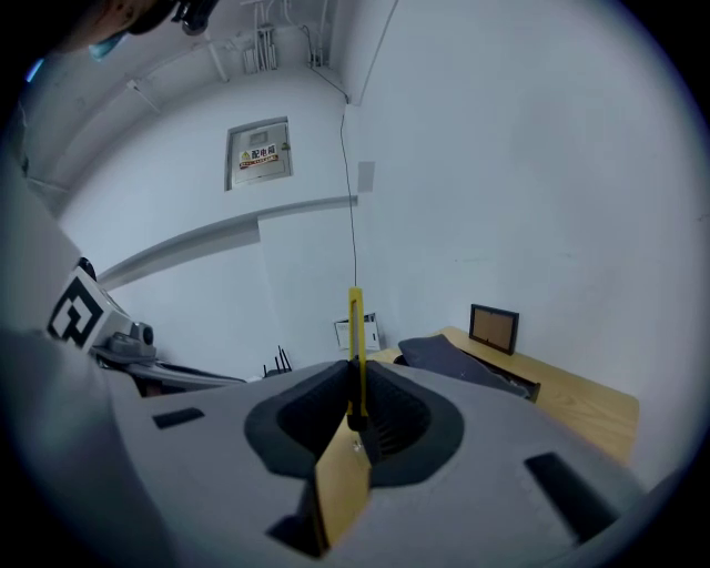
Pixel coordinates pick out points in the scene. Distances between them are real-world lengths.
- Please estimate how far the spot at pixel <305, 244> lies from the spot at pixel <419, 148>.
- Around 31.2 in, point to point.
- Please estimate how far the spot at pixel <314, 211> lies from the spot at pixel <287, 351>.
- Around 36.8 in, point to point.
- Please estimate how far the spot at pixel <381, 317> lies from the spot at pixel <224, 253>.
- Around 46.8 in, point to point.
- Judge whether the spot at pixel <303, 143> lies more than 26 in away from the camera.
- yes
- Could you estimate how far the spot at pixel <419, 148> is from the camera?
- Approximately 19.8 in.
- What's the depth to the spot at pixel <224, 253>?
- Looks like 39.0 in.
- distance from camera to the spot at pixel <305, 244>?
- It's 39.6 in away.
